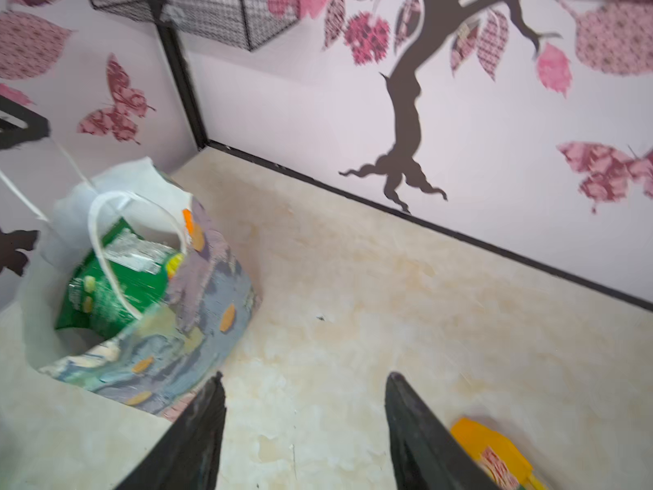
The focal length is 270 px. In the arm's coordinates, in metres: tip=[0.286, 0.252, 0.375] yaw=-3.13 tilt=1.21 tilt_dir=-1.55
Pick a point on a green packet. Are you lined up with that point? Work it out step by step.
Green packet: at (144, 262)
Spot straight below the gripper: (311, 471)
Error right in the image ≈ -0.182 m
Error up in the image ≈ 0.162 m
Image right, in the arm's axes = (cos(yaw), sin(yaw)) = (cos(-3.13), sin(-3.13)) = (-1.000, -0.012)
Image up, in the arm's axes = (-sin(yaw), cos(yaw)) = (0.012, -1.000)
Move = error right × image right + error up × image up = -0.182 × (-1.000, -0.012) + 0.162 × (0.012, -1.000) = (0.184, -0.160) m
Target = tip + move = (0.286, 0.252) + (0.184, -0.160) = (0.470, 0.092) m
Distance to move = √(0.184² + (-0.160)²) = 0.244 m
Lined up (within 0.02 m)? 0.244 ≥ 0.02, so no
